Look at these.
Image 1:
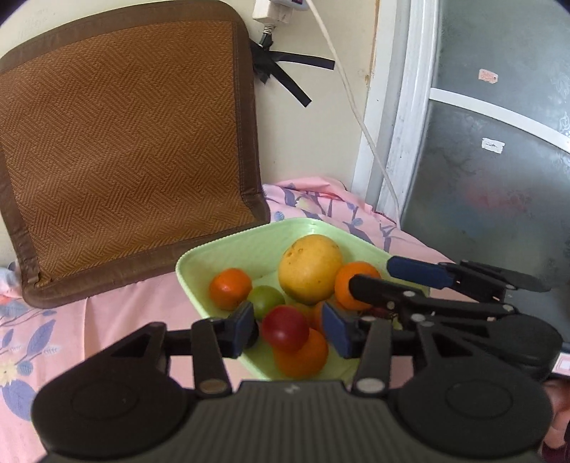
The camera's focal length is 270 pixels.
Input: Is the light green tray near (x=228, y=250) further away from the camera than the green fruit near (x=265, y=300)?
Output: yes
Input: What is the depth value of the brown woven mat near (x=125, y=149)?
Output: about 0.263m
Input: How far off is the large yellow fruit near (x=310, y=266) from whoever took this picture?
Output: about 0.222m
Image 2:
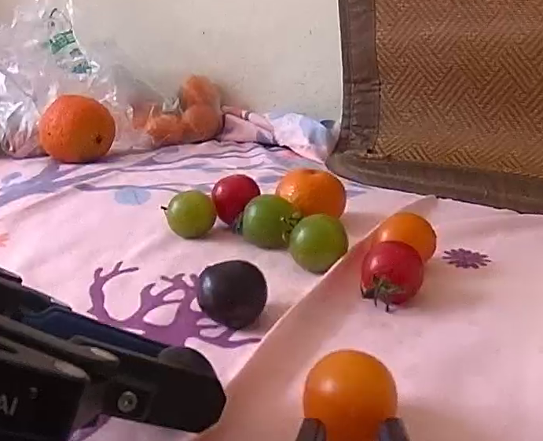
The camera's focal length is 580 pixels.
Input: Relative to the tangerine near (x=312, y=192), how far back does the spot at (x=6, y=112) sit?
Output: about 0.218m
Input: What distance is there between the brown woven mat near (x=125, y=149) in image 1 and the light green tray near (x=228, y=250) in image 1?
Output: about 0.187m
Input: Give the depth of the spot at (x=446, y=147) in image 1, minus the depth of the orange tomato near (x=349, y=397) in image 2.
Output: 0.244m
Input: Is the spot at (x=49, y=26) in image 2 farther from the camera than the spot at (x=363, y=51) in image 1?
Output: yes
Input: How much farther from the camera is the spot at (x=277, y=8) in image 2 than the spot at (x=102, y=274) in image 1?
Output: 0.309m
